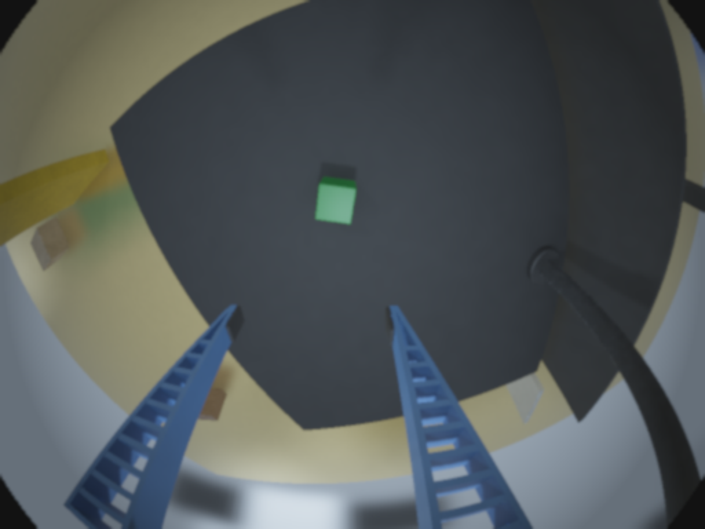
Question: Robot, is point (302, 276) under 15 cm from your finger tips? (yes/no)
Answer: no

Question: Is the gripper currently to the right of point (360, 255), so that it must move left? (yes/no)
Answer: no

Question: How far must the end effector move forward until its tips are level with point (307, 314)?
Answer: about 31.3 cm

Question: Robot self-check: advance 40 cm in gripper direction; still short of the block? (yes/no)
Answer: no

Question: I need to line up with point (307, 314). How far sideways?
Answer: left 7.0 cm

